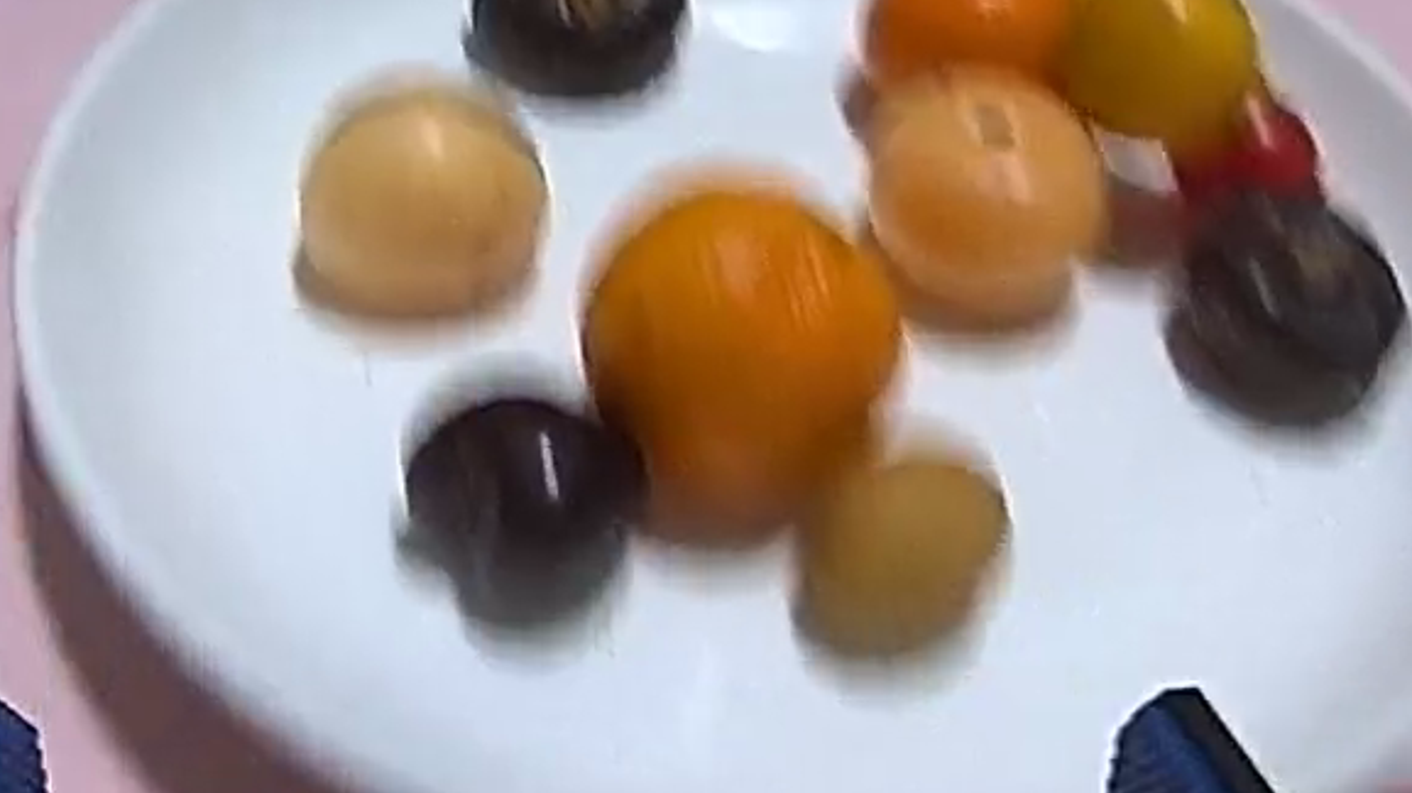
(1) Is the small tan round fruit at (901, 542)'s center x pixel coordinate greater than the dark wrinkled purple fruit at (520, 498)'s?
(A) no (B) yes
Solution: B
(2) If a cover slid in from the right edge of the image, would the dark wrinkled purple fruit at (520, 498) be hidden before or after the small tan round fruit at (901, 542)?
(A) before (B) after
Solution: B
